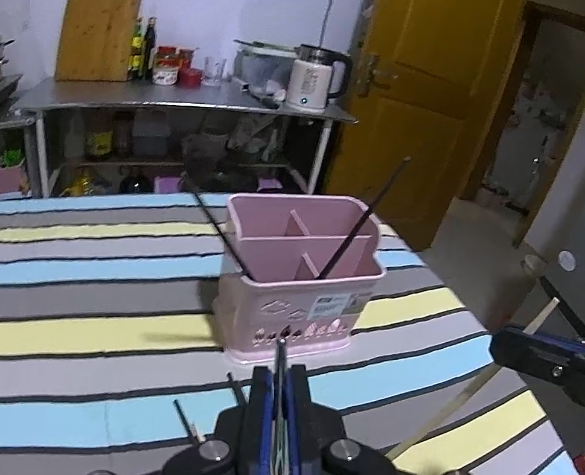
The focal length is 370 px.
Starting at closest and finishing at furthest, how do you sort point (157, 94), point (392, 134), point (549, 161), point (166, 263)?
point (166, 263), point (157, 94), point (392, 134), point (549, 161)

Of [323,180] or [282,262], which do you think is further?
[323,180]

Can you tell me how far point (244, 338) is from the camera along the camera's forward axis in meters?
0.345

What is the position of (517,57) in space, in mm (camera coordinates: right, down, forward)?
(1896, -1582, 2448)

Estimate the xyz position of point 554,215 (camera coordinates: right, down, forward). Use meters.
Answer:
(1.994, -0.225, 2.317)

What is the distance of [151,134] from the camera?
1.400 metres

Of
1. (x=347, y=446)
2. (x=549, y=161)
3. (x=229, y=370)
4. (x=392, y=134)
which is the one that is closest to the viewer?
(x=347, y=446)

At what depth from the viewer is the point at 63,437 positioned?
23.3cm

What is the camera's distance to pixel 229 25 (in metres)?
1.374

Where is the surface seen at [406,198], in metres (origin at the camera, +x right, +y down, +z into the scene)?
(0.578, -0.204, 1.822)

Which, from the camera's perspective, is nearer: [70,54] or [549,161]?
[70,54]

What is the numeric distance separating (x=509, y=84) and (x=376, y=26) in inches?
82.84

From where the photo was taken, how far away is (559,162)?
2225 mm

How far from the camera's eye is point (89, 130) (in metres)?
1.286

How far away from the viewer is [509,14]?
4.377ft

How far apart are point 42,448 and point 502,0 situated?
6.815 feet

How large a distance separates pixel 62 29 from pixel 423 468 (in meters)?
1.676

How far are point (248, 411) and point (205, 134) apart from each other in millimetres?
1533

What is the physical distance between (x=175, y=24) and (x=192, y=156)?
58.1cm

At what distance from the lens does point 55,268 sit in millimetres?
391

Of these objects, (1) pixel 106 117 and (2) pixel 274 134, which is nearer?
(1) pixel 106 117

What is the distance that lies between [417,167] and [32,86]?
1.781m

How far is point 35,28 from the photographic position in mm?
1053
